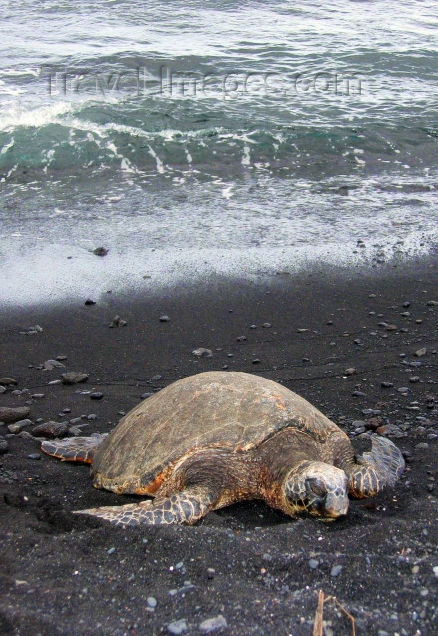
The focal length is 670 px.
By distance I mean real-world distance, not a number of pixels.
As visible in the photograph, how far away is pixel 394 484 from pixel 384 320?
236cm

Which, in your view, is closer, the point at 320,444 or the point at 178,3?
the point at 320,444

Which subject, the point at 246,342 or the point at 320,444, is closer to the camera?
the point at 320,444

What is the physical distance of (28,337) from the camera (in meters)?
5.46

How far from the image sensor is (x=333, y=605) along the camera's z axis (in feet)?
7.84

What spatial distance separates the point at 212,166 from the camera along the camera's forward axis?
925cm

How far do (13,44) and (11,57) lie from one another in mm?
1151

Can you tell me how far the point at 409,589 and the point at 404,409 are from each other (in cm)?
197

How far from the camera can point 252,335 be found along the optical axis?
5.48 meters

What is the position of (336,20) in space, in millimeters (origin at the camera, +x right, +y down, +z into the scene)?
(2840, -7188, 16190)

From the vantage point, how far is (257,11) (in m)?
16.9

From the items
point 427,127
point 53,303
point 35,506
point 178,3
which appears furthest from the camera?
point 178,3

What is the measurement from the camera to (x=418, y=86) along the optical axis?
12.3m

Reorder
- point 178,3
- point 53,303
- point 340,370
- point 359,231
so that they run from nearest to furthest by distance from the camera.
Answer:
1. point 340,370
2. point 53,303
3. point 359,231
4. point 178,3

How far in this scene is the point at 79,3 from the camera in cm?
1738

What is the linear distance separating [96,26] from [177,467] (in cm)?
1474

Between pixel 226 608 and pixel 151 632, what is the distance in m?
0.29

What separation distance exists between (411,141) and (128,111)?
447 centimetres

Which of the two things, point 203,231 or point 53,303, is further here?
point 203,231

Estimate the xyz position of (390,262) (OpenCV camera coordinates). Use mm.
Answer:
(1704, -551, 6608)

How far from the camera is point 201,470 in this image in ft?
11.2

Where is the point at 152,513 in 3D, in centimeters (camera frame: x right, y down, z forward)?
(-31, 92, 311)

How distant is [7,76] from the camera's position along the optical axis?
12441mm
